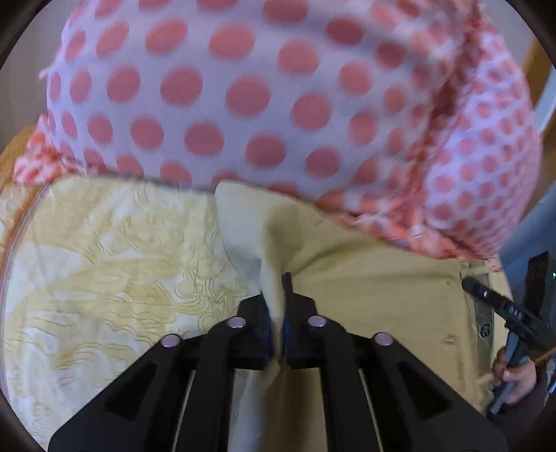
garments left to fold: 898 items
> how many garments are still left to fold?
898 items
> closer one? the yellow bedspread near [104, 264] / pixel [358, 265]
yellow bedspread near [104, 264]
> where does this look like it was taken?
on a bed
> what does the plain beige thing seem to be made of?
soft fabric
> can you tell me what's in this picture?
a dark gripper is in front of a plain beige cloth lying on a pale yellow patterned cover, with a pink polka dot pillow behind it.
